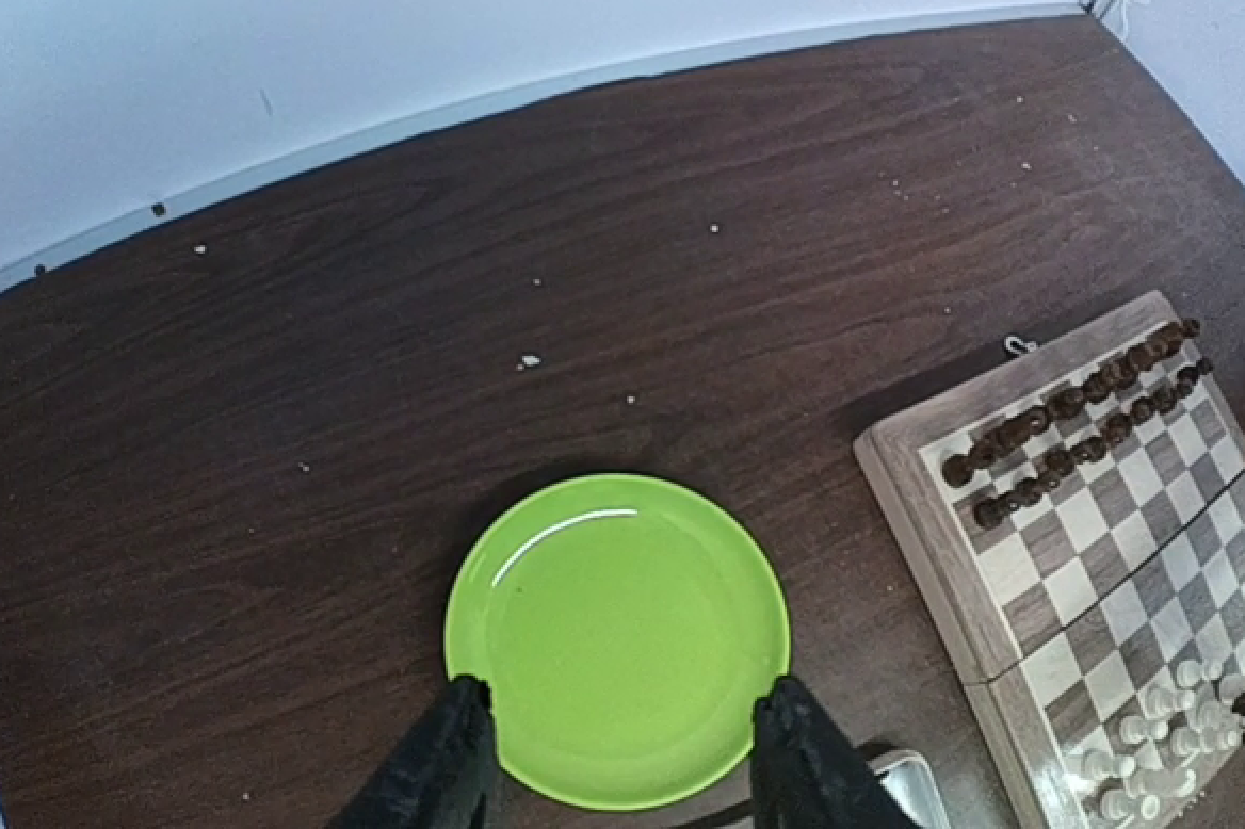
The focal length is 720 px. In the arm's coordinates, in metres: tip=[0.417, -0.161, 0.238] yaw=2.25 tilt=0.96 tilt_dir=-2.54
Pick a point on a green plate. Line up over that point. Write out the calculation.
Green plate: at (617, 638)
Spot straight below the gripper: (571, 715)
Error right in the image ~ 0.020 m
Error up in the image ~ 0.036 m
Image right, in the arm's axes = (cos(yaw), sin(yaw)) = (cos(2.25), sin(2.25)) = (-0.628, 0.778)
Image up, in the arm's axes = (-sin(yaw), cos(yaw)) = (-0.778, -0.628)
Move = error right * image right + error up * image up = 0.020 * (-0.628, 0.778) + 0.036 * (-0.778, -0.628) = (-0.041, -0.007) m
Goal = tip + move = (0.417, -0.161) + (-0.041, -0.007) = (0.376, -0.168) m
Length of the move = sqrt((-0.041)**2 + (-0.007)**2) = 0.042 m
Lined up before the move (within 0.02 m)? 0.042 >= 0.02, so no
